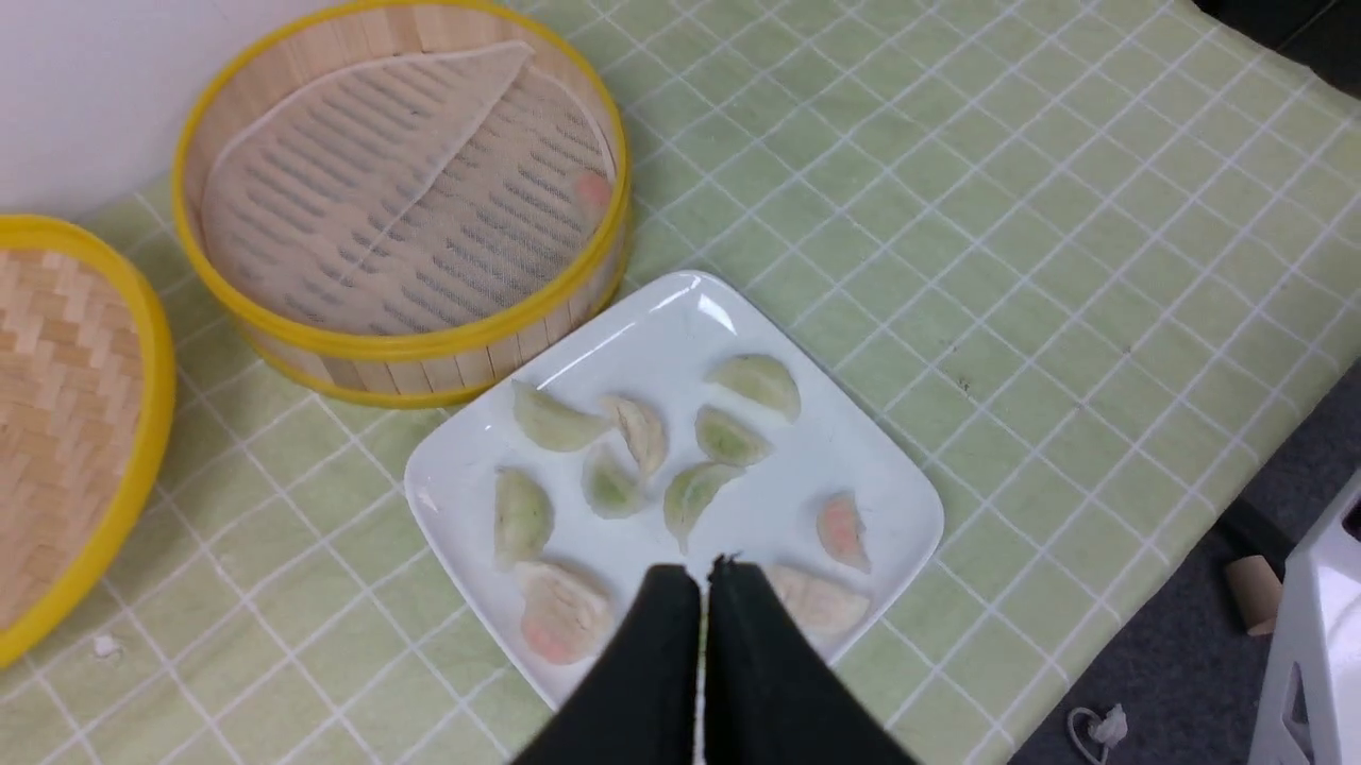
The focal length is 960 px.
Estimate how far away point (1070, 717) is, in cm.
118.3
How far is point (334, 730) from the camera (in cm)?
47.9
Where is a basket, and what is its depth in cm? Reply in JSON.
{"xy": [404, 155], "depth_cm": 60.7}
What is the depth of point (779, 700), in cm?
8.3
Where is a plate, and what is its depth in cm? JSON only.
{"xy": [650, 346], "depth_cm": 57.8}
